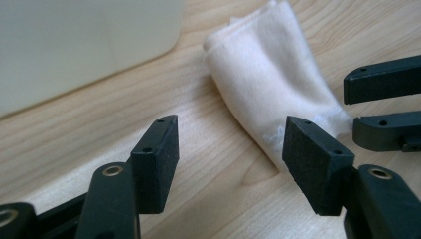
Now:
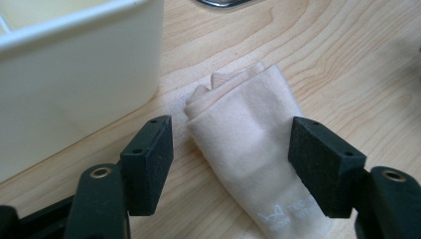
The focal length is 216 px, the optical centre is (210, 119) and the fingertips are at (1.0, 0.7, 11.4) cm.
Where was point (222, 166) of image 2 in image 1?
[233, 93]
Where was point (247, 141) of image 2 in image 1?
[257, 69]
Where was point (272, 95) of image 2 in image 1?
[281, 27]
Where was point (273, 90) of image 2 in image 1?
[282, 22]
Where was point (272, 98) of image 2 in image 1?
[281, 30]
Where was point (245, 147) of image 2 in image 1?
[254, 75]
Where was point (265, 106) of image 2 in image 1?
[275, 38]
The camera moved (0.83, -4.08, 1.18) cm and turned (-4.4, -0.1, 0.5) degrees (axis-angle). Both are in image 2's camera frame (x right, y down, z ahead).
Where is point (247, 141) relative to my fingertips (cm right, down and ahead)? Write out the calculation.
Same point in image 1: (257, 69)
Lens distortion: small
Without the rotation = (257, 69) rotated by (4.4, 0.1, -0.5) degrees = (258, 51)
Shift in y = 51 - 141 = -90 px
Pixels from centre = 51 - 119 = -68 px
Depth = (focal length × move down - pixels from centre × move ahead) / shift = (216 × (-4.08) - (-68) × 1.18) / (-90) = (-881.28 - (-80.24)) / (-90) = -801.04 / (-90) = 8.9 cm
Right of the camera = (x - centre x) × depth / focal length = (247 - 210) × 8.9 / 216 = 1.5 cm
Down from the camera = (y - centre y) × depth / focal length = (141 - 119) × 8.9 / 216 = 0.9 cm
From the fingertips = (right, down, depth) - fingertips = (1.5, 0.9, 8.9) - (1.0, 0.7, 11.4) = (0.5, 0.2, -2.5) cm
Is that point where the fingertips would close? yes
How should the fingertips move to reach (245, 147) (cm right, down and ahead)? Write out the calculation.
Same point in image 1: (254, 75)
Lens distortion: small
Without the rotation = (254, 75) rotated by (4.4, 0.1, -0.5) degrees = (255, 57)
Shift in y = 57 - 147 = -90 px
Pixels from centre = 57 - 119 = -62 px
Depth = (focal length × move down - pixels from centre × move ahead) / shift = (216 × (-4.08) - (-62) × 1.18) / (-90) = (-881.28 - (-73.16)) / (-90) = -808.12 / (-90) = 9.0 cm
Right of the camera = (x - centre x) × depth / focal length = (245 - 210) × 9.0 / 216 = 1.5 cm
Down from the camera = (y - centre y) × depth / focal length = (147 - 119) × 9.0 / 216 = 1.2 cm
From the fingertips = (right, down, depth) - fingertips = (1.5, 1.2, 9.0) - (1.0, 0.7, 11.4) = (0.5, 0.5, -2.4) cm
Is that point where the fingertips would close? yes
